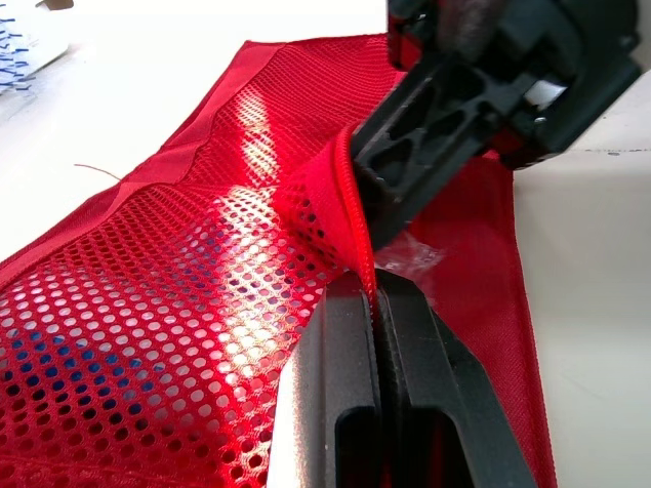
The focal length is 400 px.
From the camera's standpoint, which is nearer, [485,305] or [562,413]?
[562,413]

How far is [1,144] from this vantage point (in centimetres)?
27.9

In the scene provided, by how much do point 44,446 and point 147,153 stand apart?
6.96 inches

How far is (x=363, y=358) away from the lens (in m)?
0.064

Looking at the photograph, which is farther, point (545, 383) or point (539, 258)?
point (539, 258)

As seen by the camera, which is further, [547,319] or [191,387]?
[547,319]

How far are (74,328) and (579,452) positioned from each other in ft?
0.441

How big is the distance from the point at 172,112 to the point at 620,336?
263 mm

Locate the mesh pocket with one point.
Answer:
(184,307)

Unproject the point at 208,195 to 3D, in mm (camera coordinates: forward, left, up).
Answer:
(166, 48, 20)

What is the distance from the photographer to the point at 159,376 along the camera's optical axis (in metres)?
0.097

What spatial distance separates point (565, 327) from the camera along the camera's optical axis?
4.52 inches

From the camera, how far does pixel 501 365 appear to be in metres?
0.108

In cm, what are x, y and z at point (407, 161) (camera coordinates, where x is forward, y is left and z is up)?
(10.7, -2.2, 2.2)

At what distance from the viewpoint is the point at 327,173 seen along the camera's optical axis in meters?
0.110

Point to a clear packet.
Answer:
[410, 259]

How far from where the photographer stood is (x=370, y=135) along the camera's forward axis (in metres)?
0.107

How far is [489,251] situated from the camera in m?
0.135

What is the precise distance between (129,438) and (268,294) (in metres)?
0.047
